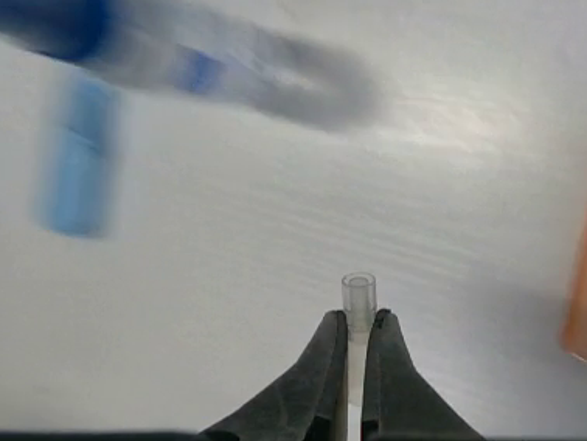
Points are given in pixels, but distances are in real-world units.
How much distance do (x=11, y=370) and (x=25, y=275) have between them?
54 mm

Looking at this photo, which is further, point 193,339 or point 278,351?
point 193,339

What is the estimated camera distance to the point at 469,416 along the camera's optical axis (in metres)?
0.227

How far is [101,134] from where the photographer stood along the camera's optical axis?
0.289 metres

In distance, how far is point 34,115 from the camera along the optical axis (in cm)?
32.0

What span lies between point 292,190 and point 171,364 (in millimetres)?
104

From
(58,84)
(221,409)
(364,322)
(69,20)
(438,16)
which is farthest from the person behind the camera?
(58,84)

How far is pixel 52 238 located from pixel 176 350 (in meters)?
0.087

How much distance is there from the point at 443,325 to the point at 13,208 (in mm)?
228

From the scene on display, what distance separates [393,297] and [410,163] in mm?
53

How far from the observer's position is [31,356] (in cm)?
33.5

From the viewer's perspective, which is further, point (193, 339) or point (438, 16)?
point (193, 339)

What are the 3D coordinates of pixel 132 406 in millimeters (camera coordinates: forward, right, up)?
(306, -77, -90)

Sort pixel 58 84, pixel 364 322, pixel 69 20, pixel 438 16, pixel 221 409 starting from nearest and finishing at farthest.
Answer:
1. pixel 364 322
2. pixel 69 20
3. pixel 438 16
4. pixel 221 409
5. pixel 58 84

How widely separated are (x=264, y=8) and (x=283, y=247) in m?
0.098

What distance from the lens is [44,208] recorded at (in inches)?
12.68

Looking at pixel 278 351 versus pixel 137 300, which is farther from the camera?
pixel 137 300

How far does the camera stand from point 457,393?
229 mm

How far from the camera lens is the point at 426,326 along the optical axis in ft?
0.766

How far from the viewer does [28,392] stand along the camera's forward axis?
0.338 metres

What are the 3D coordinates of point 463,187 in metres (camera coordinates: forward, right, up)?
(0.223, 0.064, 0.013)

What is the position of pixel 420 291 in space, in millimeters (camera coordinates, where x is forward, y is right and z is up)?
(234, 50, -28)

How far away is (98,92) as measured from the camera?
0.944 ft
